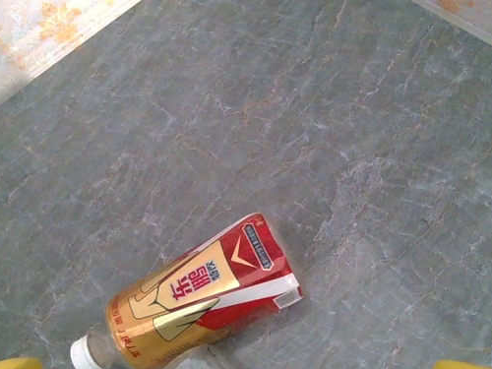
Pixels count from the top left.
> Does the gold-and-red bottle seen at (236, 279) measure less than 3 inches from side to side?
yep
